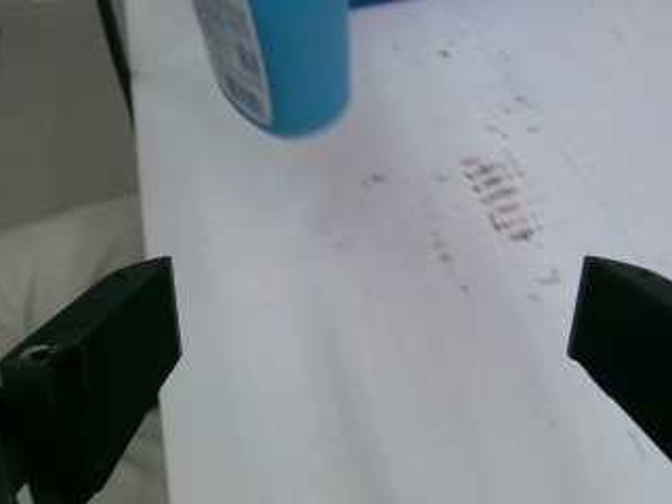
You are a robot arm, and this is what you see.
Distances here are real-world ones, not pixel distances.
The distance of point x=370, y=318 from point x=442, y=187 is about 11 centimetres.
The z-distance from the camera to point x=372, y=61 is 38 centimetres.
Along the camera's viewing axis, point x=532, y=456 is 23 centimetres out.
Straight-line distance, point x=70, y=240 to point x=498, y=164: 40 centimetres.
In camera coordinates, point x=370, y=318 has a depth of 27 centimetres.
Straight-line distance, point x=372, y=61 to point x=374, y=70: 1 centimetre.
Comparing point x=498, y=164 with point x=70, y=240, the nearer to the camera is point x=498, y=164.
